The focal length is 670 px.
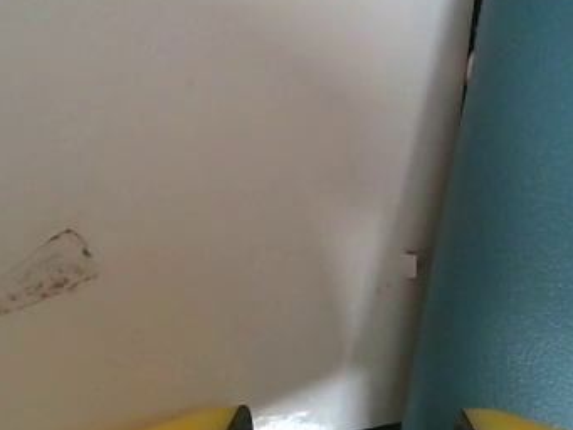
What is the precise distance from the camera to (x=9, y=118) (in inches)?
3.07

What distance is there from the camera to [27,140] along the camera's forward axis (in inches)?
3.12

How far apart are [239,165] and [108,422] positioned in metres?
0.038

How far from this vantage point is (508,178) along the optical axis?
92 mm

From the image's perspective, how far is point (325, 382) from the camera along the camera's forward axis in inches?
4.10

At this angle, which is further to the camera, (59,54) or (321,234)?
(321,234)

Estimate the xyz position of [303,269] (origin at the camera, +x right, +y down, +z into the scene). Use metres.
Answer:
(0.003, 0.008, 0.099)

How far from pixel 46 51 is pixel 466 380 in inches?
2.80

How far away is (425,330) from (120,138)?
2.10 inches

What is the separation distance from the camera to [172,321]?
91 mm

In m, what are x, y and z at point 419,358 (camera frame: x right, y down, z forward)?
(0.021, 0.023, 0.104)

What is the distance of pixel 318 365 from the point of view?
103 mm

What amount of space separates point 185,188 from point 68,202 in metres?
0.015

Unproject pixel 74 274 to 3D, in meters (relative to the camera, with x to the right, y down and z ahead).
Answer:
(-0.026, 0.007, 0.084)

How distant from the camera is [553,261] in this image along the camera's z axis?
0.304 ft

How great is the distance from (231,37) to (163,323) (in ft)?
0.128

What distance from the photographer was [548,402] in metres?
0.097

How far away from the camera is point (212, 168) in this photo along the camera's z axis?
0.295 feet
